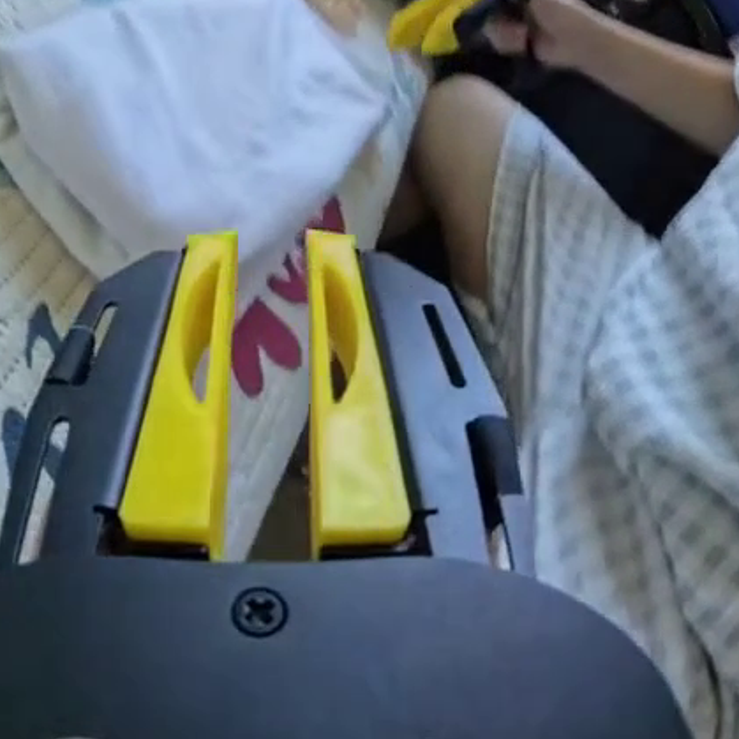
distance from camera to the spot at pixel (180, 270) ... 10.0 cm.
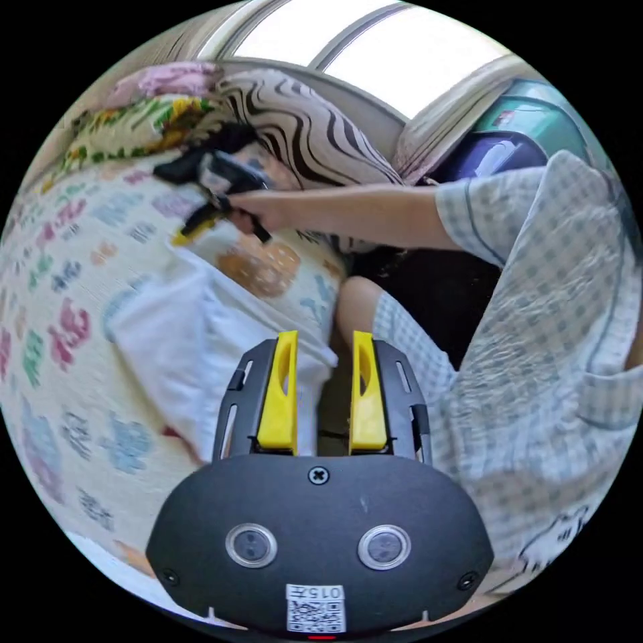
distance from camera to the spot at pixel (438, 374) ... 37.4 cm.
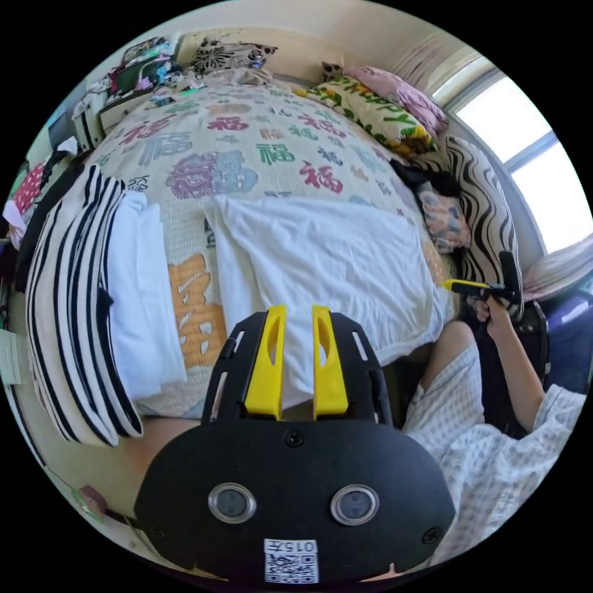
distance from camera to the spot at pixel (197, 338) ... 21.4 cm.
